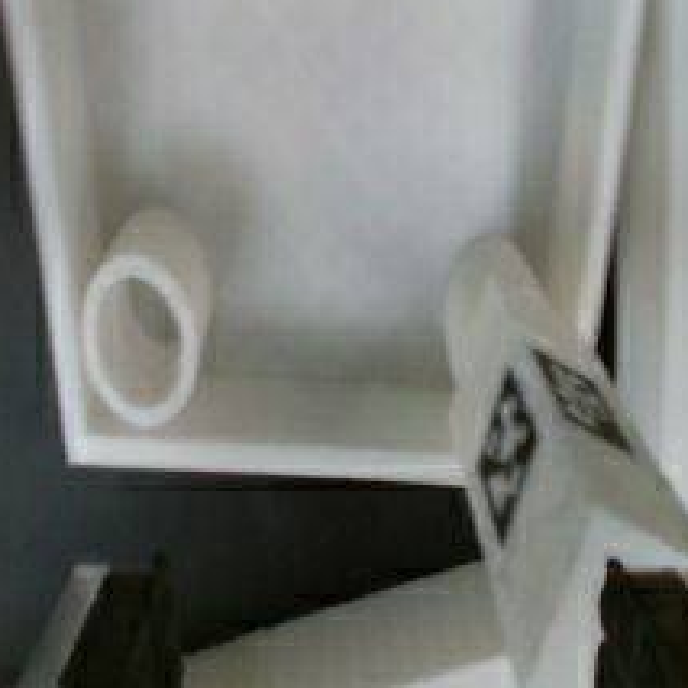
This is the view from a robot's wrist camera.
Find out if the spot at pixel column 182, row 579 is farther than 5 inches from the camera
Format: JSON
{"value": true}
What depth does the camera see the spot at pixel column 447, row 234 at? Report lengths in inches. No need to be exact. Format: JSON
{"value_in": 7}
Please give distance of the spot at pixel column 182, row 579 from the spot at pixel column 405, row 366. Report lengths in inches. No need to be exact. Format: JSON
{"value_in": 4}
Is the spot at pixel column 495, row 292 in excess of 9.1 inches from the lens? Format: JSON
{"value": false}
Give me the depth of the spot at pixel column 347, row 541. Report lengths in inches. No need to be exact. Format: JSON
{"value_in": 8}
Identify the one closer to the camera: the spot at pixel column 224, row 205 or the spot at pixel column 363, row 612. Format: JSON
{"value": "spot at pixel column 224, row 205"}
